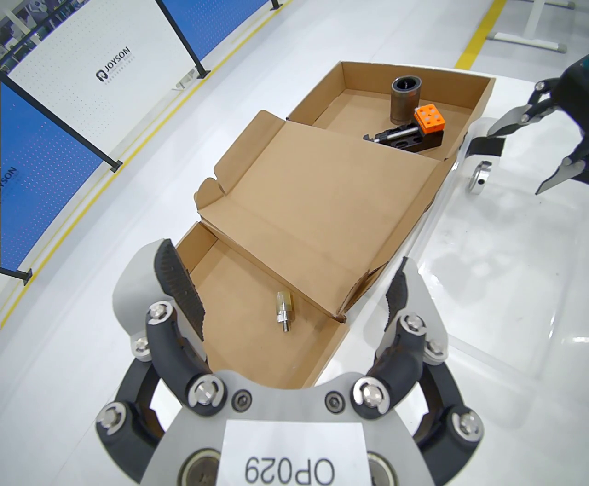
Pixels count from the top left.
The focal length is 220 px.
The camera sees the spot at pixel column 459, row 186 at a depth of 34.4 cm.
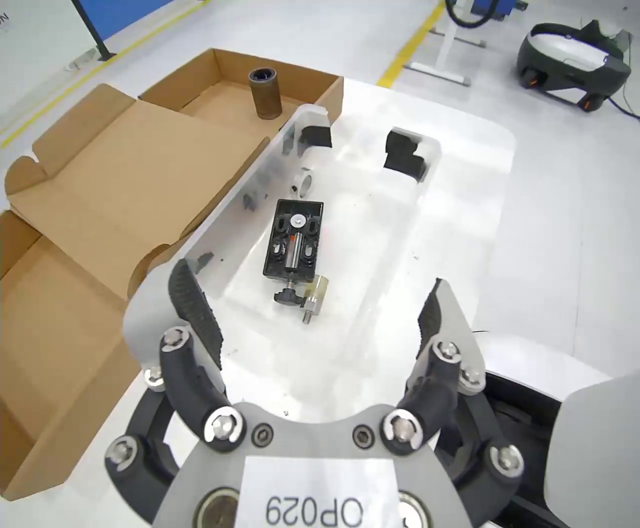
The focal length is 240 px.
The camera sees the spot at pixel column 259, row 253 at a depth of 33.8 cm.
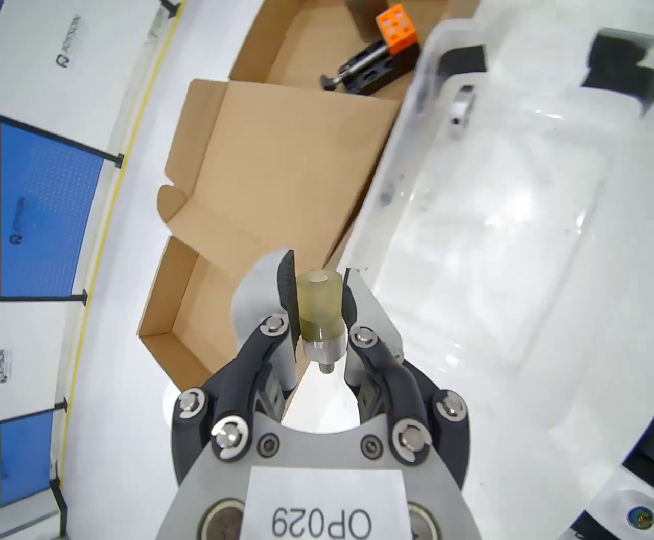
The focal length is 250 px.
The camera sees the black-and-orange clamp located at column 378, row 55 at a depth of 31.1 cm.
